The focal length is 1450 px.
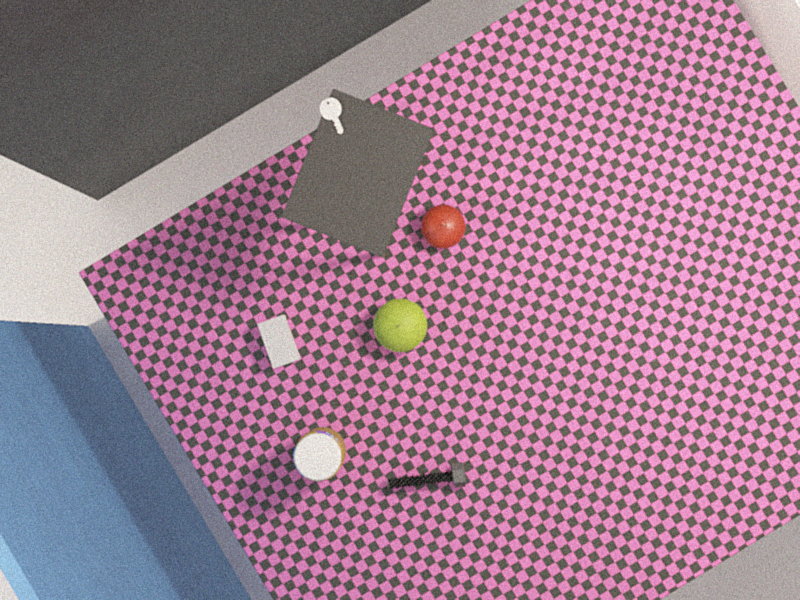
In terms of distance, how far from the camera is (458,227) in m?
2.069

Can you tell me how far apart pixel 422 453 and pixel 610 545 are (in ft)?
0.999

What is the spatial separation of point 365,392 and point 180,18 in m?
0.594

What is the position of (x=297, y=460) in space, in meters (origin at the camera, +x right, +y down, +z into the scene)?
(-0.141, 0.221, 1.992)

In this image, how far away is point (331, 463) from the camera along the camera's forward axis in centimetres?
199.2

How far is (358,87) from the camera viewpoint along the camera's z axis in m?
2.807

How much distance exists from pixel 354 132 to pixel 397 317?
0.312 m

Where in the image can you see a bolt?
[431,478]

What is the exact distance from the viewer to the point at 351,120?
185.7cm

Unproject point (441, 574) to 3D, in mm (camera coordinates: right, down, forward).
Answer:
(60, 400, 2106)

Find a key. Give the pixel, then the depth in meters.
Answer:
(332, 112), 1.854 meters

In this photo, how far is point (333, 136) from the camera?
1.857 m

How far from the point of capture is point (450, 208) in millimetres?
2075

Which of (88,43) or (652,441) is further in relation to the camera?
(652,441)

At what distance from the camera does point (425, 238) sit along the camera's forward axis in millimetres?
2086

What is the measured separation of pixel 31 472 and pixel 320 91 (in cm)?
115.5

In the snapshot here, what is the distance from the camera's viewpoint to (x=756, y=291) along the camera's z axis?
6.944ft

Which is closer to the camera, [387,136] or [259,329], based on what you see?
[387,136]
